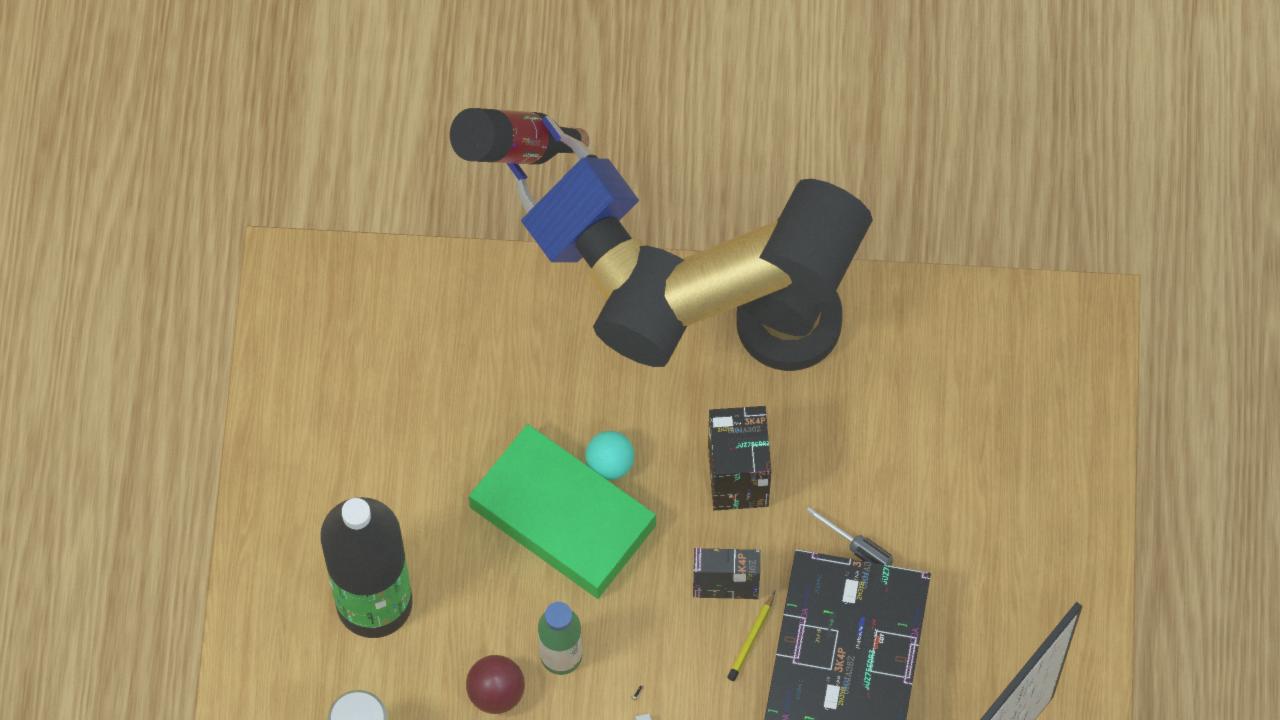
### Estimate depth: the surface at x=1126, y=715. Measure in m.
4.60

### What's the distance from my viewpoint to the bottle at x=367, y=567 in m?
4.41

### Please report the distance between the lens and the box at x=739, y=458. Measure in m.
4.58

### At what distance from the camera does the surface at x=939, y=521 appear in m?
4.68

### From where this photo was taken, how far away is the screwdriver at x=859, y=544 in m?
4.65

### Depth estimate for the pencil at x=750, y=639, please. Measure in m.
4.62

### Distance of the surface at x=720, y=431 from camera < 10 m? Answer yes or no.
Yes.

